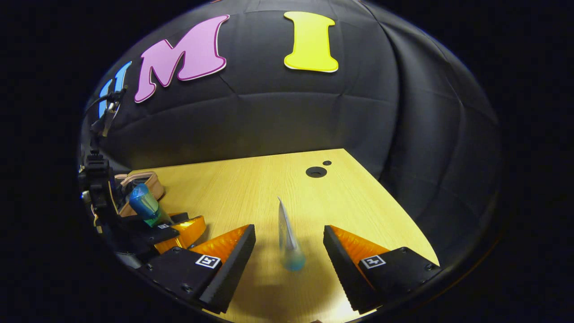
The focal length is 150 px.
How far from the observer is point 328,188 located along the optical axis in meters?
0.310

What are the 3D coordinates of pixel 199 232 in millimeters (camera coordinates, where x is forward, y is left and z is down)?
(168, 134, 115)

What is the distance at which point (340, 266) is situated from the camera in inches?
3.07

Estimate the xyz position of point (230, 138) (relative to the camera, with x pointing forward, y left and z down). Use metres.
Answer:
(0.422, 0.179, -0.098)

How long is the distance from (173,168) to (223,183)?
316mm

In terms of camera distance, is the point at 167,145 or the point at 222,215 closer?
the point at 222,215

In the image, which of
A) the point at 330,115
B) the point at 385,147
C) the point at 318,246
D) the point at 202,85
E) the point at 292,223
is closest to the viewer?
the point at 318,246

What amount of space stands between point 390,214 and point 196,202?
0.423 meters

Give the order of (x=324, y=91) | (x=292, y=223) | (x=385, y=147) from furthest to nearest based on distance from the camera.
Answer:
1. (x=385, y=147)
2. (x=324, y=91)
3. (x=292, y=223)

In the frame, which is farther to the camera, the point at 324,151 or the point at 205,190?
the point at 324,151

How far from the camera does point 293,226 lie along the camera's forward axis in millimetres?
224

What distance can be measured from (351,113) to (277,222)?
1.394ft

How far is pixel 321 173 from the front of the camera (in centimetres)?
36.7

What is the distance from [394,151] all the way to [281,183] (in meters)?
0.478

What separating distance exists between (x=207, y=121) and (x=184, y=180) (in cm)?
22.4

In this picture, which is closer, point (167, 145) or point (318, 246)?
point (318, 246)

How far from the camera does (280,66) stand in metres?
0.302

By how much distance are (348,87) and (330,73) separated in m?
0.076

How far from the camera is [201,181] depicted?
0.369 m

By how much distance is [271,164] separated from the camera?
43.2 centimetres

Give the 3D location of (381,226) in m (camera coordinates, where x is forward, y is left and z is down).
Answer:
(0.190, -0.165, 0.121)

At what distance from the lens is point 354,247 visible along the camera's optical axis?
9.0cm

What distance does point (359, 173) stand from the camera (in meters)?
0.348
